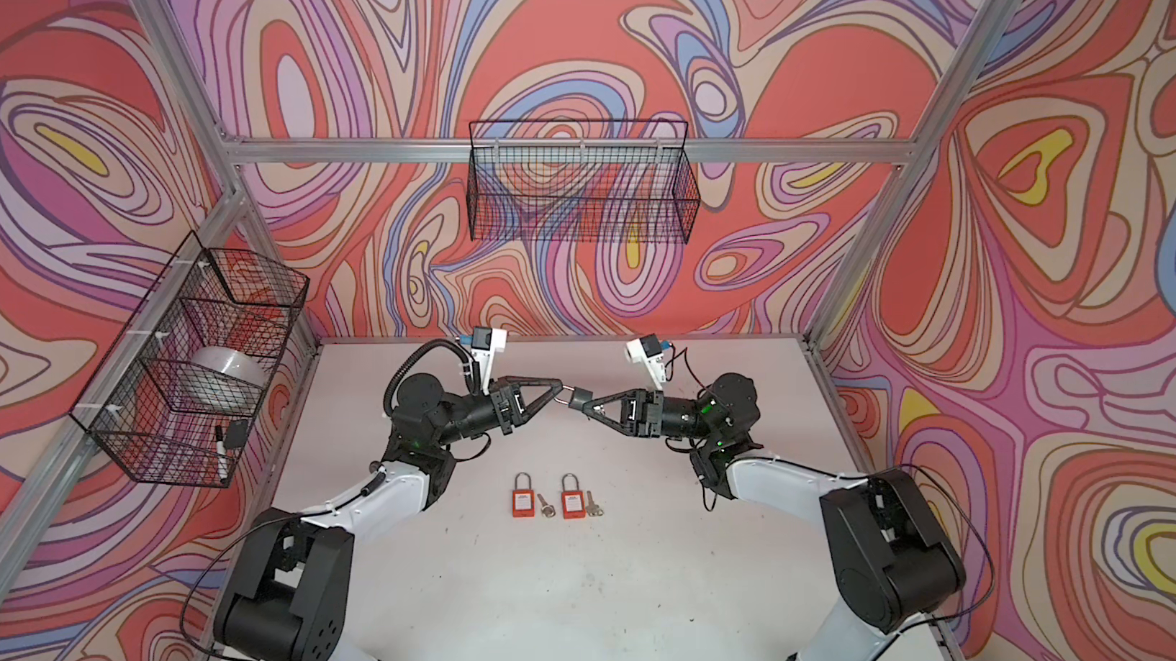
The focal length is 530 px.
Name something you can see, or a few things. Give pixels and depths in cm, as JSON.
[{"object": "white tape roll", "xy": [221, 363], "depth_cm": 75.3}]
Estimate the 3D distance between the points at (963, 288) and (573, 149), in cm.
67.0
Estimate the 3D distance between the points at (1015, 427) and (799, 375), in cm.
46.9
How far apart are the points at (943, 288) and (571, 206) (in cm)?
66.1
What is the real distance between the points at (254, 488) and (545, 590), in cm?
60.2
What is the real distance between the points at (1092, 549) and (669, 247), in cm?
79.4
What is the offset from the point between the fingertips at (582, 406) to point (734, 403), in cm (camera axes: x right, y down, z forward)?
18.7, -0.6, -8.3
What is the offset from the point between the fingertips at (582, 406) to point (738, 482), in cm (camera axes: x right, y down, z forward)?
19.3, 9.4, -7.9
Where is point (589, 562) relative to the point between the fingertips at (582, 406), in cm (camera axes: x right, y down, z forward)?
2.3, 27.2, 14.7
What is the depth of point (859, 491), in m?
0.532
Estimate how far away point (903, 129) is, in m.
0.922
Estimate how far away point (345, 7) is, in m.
0.789
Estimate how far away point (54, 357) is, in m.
0.603
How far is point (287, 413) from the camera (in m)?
1.148
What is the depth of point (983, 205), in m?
0.806
